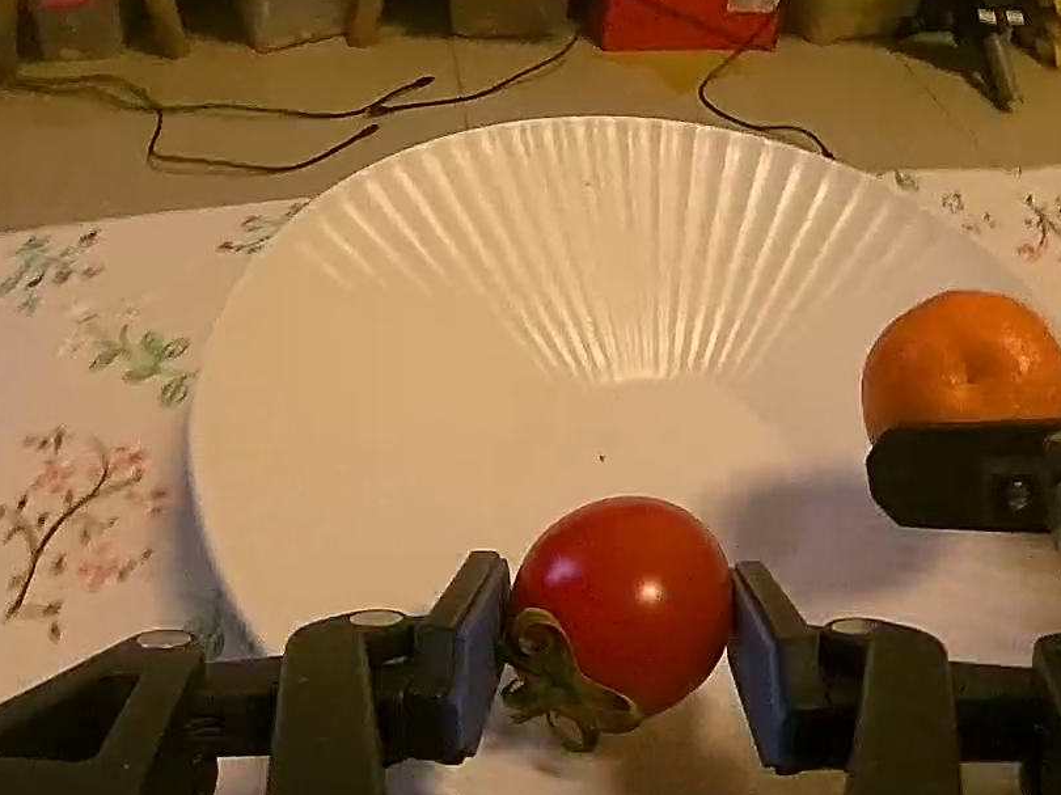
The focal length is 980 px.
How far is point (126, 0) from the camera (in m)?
0.980
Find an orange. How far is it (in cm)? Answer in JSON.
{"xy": [960, 354], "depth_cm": 16.7}
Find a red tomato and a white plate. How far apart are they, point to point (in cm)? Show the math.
Red tomato: at (633, 579), depth ≈ 13.0 cm
White plate: at (516, 325), depth ≈ 24.7 cm
Offset across the image ≈ 4.7 cm
Depth offset = 24.7 − 13.0 = 11.7 cm
Total distance = √(offset across the image² + depth offset²) = √(4.7² + 11.7²) = 12.6 cm
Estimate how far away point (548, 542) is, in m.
0.138
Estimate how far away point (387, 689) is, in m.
0.102
